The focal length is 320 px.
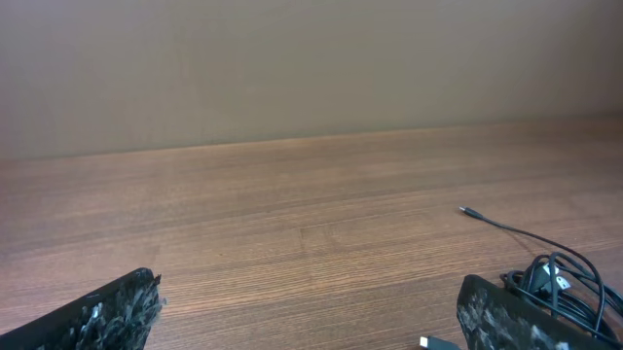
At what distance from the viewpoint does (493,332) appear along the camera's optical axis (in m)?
0.079

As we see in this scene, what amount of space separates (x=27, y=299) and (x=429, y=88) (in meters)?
0.689

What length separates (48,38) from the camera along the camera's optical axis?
47.9 cm

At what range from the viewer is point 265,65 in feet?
1.846

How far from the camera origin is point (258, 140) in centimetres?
63.2

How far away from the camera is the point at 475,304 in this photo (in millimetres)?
86

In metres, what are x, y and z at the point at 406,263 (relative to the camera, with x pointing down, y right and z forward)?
(0.094, 0.100, 0.334)

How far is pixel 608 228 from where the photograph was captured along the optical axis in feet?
1.260

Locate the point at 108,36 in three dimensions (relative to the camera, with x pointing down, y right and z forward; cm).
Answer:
(-22.0, -32.1, 49.3)

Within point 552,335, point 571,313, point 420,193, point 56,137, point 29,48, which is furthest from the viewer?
point 56,137

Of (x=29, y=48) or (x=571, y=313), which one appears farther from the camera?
(x=29, y=48)

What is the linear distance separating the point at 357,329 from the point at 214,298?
0.134 meters

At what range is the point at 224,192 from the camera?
1.491 ft

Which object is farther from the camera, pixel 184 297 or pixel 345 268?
pixel 345 268

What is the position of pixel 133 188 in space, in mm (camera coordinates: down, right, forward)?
(18, -266, 468)

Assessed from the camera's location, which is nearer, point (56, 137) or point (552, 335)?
point (552, 335)

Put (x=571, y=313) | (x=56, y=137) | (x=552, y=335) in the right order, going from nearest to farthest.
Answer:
(x=552, y=335) → (x=571, y=313) → (x=56, y=137)

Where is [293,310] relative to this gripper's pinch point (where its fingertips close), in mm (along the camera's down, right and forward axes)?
(88, -16, 190)

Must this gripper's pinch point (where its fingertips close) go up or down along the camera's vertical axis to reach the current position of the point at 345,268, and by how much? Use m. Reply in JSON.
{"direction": "down", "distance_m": 0.063}

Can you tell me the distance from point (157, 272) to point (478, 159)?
51.8cm

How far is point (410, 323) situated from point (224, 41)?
49.6cm

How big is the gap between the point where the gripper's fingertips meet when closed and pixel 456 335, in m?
0.231

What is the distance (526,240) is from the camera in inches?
14.37

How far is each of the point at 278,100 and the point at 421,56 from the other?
0.291m

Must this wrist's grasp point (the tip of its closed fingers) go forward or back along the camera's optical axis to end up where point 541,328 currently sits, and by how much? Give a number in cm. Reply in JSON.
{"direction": "back", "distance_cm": 3.2}

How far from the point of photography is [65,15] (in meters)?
0.469

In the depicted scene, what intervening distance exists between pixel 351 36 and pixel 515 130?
40.4 centimetres
